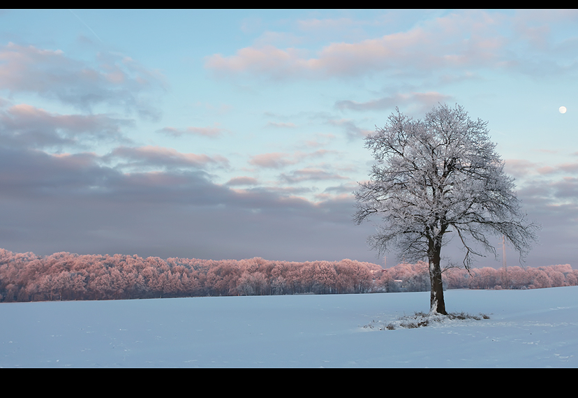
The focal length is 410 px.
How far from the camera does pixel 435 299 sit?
26441mm

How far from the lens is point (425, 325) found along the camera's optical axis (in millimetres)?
22976

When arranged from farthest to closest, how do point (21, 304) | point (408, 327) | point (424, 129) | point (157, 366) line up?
1. point (21, 304)
2. point (424, 129)
3. point (408, 327)
4. point (157, 366)

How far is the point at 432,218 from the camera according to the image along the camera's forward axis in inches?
1005

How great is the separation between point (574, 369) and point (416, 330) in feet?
32.3

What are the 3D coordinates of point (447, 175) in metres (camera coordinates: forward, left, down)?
(26.67, -10.50, -1.55)

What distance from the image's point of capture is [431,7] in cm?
845

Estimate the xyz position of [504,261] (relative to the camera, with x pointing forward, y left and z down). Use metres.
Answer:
(75.80, -40.42, 11.72)

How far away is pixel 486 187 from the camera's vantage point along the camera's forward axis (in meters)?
25.8

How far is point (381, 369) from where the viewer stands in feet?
34.5

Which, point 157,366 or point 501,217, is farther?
point 501,217

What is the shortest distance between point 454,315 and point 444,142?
36.4ft

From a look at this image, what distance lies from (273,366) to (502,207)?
20.0 m

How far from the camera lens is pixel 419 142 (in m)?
26.4

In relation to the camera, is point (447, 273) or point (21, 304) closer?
point (447, 273)

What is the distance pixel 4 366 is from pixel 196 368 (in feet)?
23.5

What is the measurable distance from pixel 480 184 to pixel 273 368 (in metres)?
18.7

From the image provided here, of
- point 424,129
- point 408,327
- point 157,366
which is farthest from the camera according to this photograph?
point 424,129

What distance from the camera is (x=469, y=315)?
26933 millimetres

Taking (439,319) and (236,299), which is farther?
(236,299)

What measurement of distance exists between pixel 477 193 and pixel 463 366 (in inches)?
596

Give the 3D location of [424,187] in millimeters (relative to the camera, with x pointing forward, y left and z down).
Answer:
(25780, -8614, -738)

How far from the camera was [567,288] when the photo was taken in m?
70.3
